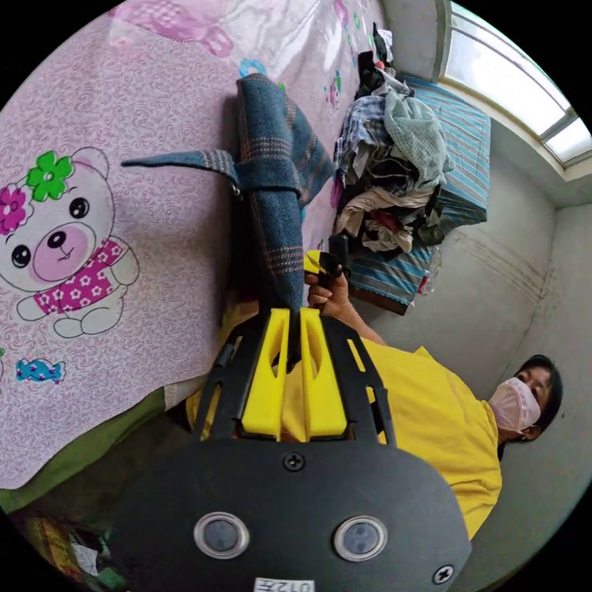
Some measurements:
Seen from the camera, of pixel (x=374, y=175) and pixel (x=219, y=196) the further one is pixel (x=374, y=175).
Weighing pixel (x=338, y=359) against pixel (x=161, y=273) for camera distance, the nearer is pixel (x=338, y=359).
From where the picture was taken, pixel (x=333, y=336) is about 9.9 cm away.
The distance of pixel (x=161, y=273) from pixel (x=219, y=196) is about 11.1 cm.
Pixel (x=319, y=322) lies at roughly 11.1 cm from the camera.
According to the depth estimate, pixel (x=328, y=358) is 8.7 cm from the camera.
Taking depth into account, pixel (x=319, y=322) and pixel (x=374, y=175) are 81.7 cm apart.
